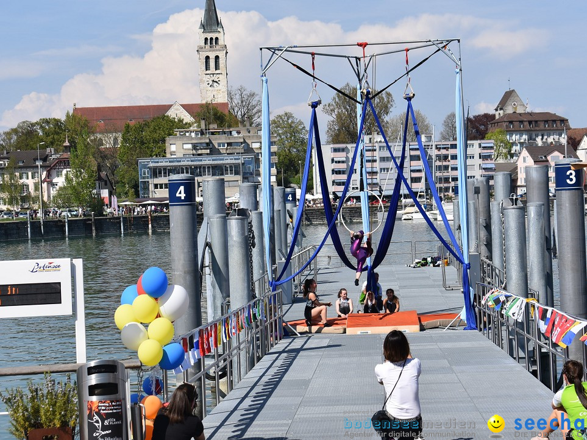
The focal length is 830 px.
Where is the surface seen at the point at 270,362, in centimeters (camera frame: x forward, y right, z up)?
(1400, -39, -241)

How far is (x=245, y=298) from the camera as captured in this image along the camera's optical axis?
14.6m

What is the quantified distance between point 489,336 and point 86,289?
3260cm

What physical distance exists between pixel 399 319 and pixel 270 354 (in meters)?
3.20

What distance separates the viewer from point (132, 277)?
49138 millimetres

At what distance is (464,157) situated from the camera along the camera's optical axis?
16.3 metres

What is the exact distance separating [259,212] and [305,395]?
31.3 ft

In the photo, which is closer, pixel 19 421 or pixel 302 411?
pixel 19 421

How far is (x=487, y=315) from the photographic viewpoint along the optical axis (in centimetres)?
1562

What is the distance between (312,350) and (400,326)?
2.38 m

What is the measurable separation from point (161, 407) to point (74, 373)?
38.8 ft

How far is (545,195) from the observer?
18.8 m

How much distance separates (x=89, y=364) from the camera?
24.1 ft

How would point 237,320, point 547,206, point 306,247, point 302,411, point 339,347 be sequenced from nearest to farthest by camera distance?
point 302,411
point 237,320
point 339,347
point 547,206
point 306,247

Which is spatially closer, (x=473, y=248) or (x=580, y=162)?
(x=580, y=162)

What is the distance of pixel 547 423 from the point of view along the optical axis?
345 inches

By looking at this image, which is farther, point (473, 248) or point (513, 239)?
point (473, 248)

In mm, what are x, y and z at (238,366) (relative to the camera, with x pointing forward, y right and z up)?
(13953, -926, -2476)

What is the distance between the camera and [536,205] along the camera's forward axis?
1637cm

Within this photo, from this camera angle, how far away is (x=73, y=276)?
410 inches

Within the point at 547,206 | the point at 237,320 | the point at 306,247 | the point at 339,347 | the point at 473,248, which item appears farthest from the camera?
the point at 306,247

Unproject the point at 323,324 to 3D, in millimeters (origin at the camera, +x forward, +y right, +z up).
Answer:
(17246, 637, -2184)

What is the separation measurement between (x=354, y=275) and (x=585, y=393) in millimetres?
22351
